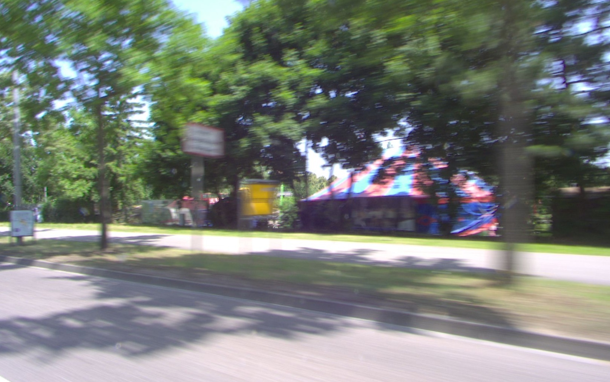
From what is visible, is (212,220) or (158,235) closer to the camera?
(158,235)

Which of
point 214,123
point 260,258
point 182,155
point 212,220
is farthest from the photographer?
point 212,220

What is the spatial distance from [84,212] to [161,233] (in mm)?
20548

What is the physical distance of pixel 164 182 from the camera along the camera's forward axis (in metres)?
21.8

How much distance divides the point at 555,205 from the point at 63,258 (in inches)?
689

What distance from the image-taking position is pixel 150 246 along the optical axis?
11.5m

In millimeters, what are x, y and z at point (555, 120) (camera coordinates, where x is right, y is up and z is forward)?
(9496, 2546, 14029)

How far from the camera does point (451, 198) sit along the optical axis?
49.8 ft

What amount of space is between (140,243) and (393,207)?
12134mm

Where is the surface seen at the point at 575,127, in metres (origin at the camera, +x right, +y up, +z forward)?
(10.06, 2.26, 13.77)

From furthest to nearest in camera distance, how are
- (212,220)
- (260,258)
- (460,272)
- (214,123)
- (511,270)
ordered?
(212,220) > (214,123) > (260,258) > (460,272) > (511,270)

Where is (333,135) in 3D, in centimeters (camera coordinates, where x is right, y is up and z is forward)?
(122, 230, 1600)

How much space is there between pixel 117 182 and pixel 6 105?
1693 centimetres

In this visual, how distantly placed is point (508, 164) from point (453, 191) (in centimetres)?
1077

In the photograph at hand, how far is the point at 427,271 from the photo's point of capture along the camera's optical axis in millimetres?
7107

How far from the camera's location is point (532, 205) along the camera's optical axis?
53.5 feet

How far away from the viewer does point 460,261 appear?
8007 millimetres

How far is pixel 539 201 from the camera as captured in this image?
1580 cm

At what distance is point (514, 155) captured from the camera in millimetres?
5103

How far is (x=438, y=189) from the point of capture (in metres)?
14.4

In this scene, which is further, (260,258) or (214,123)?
(214,123)

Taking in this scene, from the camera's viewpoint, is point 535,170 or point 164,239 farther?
point 535,170

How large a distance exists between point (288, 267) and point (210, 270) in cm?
161
